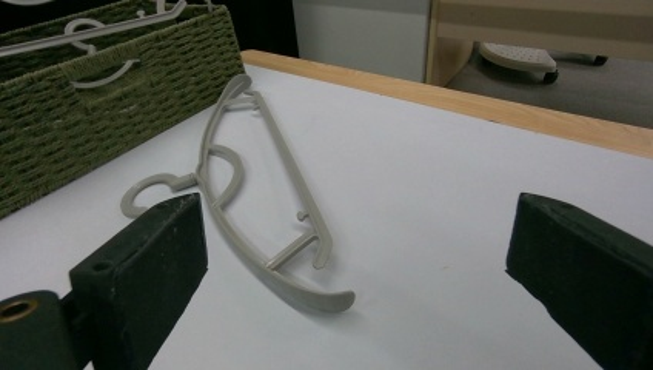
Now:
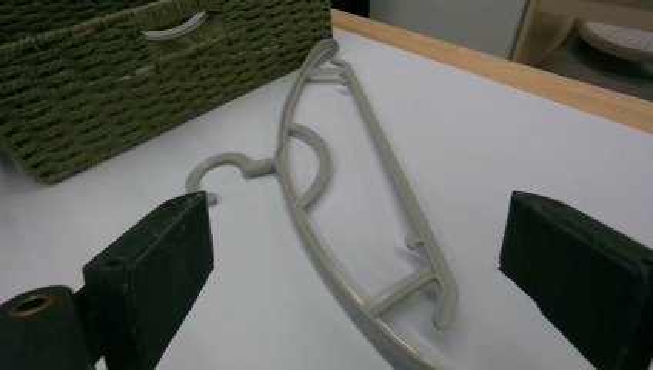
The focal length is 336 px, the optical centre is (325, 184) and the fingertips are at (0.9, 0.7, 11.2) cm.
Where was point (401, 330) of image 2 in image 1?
[292, 277]
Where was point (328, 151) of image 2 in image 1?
[241, 162]
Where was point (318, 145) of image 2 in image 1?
[232, 159]
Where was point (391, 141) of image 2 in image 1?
[293, 148]
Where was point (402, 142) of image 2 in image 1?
[301, 148]
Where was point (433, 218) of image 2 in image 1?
[321, 198]
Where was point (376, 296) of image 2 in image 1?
[274, 257]
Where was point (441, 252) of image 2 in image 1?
[322, 218]
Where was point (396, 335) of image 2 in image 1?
[287, 279]
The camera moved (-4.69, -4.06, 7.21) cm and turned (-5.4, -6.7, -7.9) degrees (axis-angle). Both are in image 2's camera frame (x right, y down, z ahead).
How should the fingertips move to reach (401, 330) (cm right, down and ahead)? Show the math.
In image 1: (292, 277)
Lens distortion: small
Without the rotation = (292, 277) rotated by (5.4, 6.7, 7.9) degrees = (322, 241)
Disparity in y = 241 − 330 = -89 px
Pixels from centre = 241 − 184 = 57 px
Depth = (focal length × move down − pixels from centre × move ahead) / disparity = (336 × (-4.06) − 57 × 7.21) / (-89) = (-1364.16 − 410.97) / (-89) = -1775.13 / (-89) = 19.9 cm
Right of the camera = (x − centre x) × depth / focal length = (401 − 325) × 19.9 / 336 = 4.5 cm
Down from the camera = (y − centre y) × depth / focal length = (330 − 184) × 19.9 / 336 = 8.6 cm
Offset = (right, down, depth) − fingertips = (4.5, 8.6, 19.9) − (0.9, 0.7, 11.2) = (3.6, 7.9, 8.7) cm
Between the fingers? no
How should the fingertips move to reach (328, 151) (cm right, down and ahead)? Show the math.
In image 1: (241, 162)
Lens distortion: small
Without the rotation = (241, 162) rotated by (5.4, 6.7, 7.9) degrees = (287, 122)
Disparity in x = 287 − 328 = -41 px
Pixels from centre = 287 − 325 = -38 px
Depth = (focal length × move right − pixels from centre × move ahead) / disparity = (336 × (-4.69) − (-38) × 7.21) / (-41) = (-1575.84 − (-273.98)) / (-41) = -1301.86 / (-41) = 31.8 cm
Right of the camera = (x − centre x) × depth / focal length = (328 − 325) × 31.8 / 336 = 0.3 cm
Down from the camera = (y − centre y) × depth / focal length = (151 − 184) × 31.8 / 336 = -3.1 cm
Offset = (right, down, depth) − fingertips = (0.3, -3.1, 31.8) − (0.9, 0.7, 11.2) = (-0.6, -3.8, 20.6) cm
Between the fingers? no
